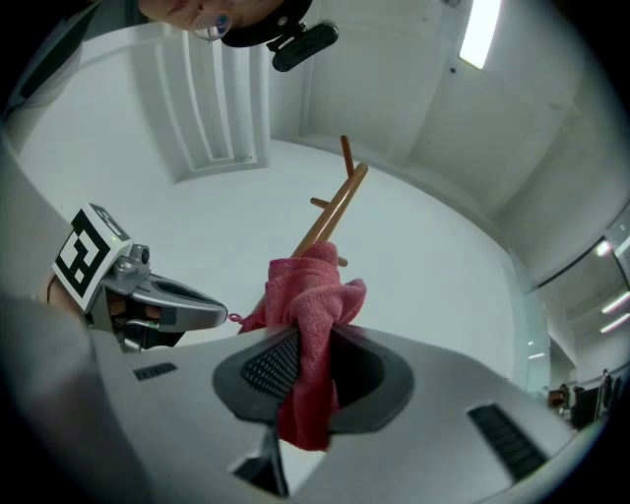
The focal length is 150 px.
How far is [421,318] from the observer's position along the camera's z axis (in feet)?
1.05

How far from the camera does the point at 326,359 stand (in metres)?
0.09

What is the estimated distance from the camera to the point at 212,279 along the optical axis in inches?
12.39

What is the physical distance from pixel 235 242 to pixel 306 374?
364mm

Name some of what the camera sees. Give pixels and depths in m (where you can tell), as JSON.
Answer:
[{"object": "pole", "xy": [334, 212]}, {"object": "cloth", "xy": [307, 316], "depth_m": 0.095}]

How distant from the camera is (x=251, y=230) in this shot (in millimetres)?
388

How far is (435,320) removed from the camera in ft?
1.05

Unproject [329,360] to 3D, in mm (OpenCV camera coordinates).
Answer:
(10, 77, 88)

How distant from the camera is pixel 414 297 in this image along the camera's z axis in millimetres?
346

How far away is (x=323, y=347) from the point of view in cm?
8.7

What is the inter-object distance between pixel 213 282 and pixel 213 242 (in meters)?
0.11

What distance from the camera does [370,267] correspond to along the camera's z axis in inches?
14.85

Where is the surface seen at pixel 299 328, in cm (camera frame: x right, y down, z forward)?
(-1.0, 5.3, 9.3)

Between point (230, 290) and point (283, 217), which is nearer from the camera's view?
point (230, 290)

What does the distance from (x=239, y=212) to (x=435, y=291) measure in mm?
633

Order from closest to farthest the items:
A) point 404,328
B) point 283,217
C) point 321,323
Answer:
1. point 321,323
2. point 404,328
3. point 283,217

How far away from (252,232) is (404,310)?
0.45 metres

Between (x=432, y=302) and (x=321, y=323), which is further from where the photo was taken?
(x=432, y=302)
